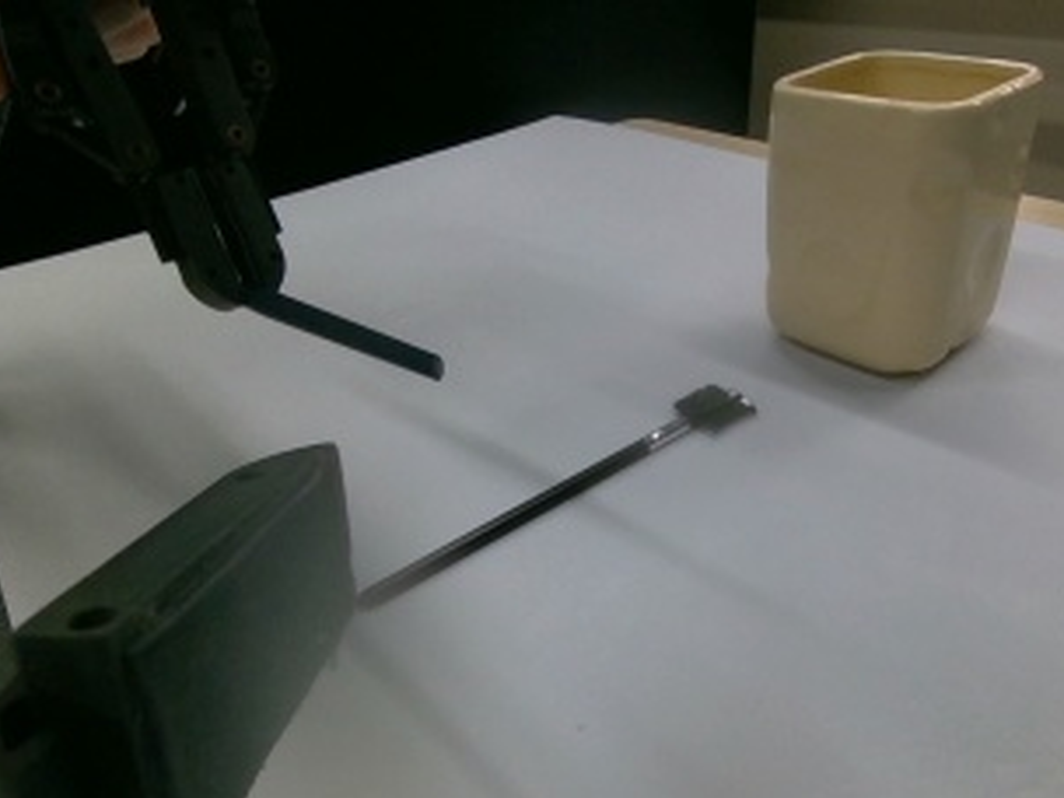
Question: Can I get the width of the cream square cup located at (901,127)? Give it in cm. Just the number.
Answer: 9.6

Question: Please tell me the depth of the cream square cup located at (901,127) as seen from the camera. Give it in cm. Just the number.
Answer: 25.6

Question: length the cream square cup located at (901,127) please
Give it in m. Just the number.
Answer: 0.135

